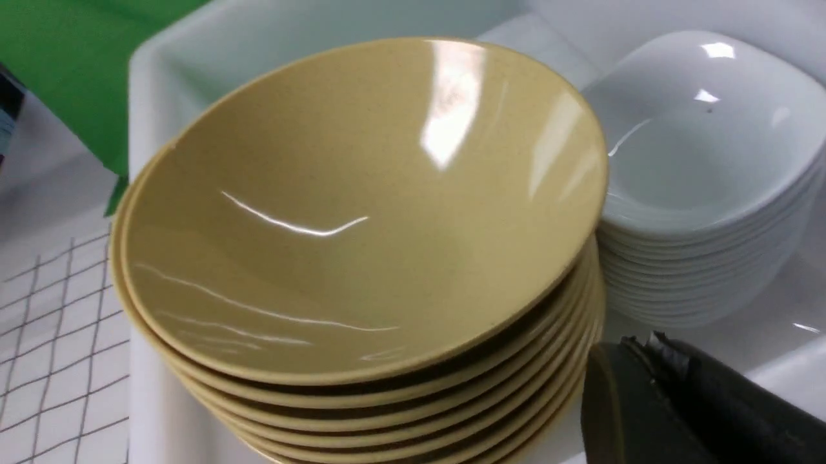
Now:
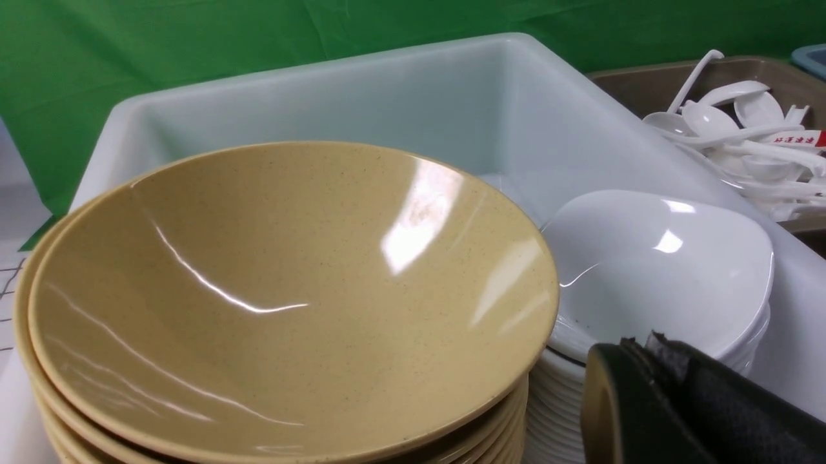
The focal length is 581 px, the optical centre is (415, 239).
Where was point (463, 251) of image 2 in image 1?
[502, 125]
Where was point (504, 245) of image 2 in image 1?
[541, 112]
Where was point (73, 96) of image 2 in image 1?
[91, 59]
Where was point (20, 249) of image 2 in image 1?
[105, 214]
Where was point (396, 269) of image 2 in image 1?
[441, 162]
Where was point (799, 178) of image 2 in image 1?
out of view
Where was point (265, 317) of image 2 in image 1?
[333, 238]
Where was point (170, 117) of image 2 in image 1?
[186, 55]
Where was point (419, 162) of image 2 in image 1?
[433, 45]
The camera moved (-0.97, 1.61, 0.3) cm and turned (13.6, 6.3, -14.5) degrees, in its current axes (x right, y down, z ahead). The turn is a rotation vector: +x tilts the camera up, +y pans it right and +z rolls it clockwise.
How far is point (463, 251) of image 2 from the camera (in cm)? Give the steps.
Same point in image 1: (502, 125)
Lens distortion: small
With the camera's turn undone = (502, 125) rotated by (-13.6, -6.3, 14.5) degrees = (445, 280)
Shift in y = 280 - 251 = 29 px
Pixels from centre = 280 - 239 = 41 px
Depth = (focal length * move down - pixels from centre * move ahead) / shift = (581 * 1.61 - 41 * 0.3) / 29 = (935.41 - 12.3) / 29 = 923.11 / 29 = 31.8 cm
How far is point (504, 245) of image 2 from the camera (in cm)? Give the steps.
Same point in image 1: (541, 112)
Lens distortion: small
With the camera's turn undone = (541, 112) rotated by (-13.6, -6.3, 14.5) degrees = (484, 278)
Shift in y = 278 - 245 = 33 px
Pixels from centre = 278 - 239 = 39 px
Depth = (focal length * move down - pixels from centre * move ahead) / shift = (581 * 1.61 - 39 * 0.3) / 33 = (935.41 - 11.7) / 33 = 923.71 / 33 = 28.0 cm
